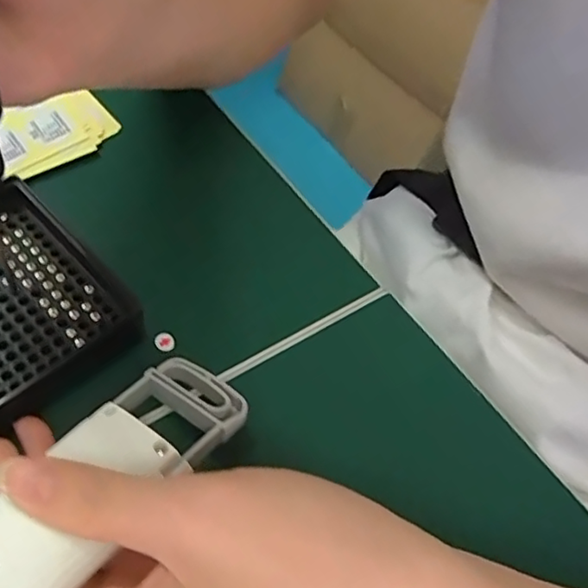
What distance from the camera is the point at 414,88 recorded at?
115.3cm

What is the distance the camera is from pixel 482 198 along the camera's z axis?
15.11 inches

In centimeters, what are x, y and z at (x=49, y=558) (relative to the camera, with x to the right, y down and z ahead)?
(-6.9, 7.6, 14.7)

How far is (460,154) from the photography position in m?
0.402

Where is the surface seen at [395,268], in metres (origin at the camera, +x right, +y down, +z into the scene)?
(0.059, -0.010, 0.408)

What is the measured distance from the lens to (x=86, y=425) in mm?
184

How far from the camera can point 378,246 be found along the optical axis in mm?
426

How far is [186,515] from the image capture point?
138 mm

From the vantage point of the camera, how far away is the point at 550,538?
0.221 m

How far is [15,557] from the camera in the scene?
0.143 m

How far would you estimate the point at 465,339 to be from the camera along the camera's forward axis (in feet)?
1.201

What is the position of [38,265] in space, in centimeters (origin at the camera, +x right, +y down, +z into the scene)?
(-10.8, -1.1, 23.6)
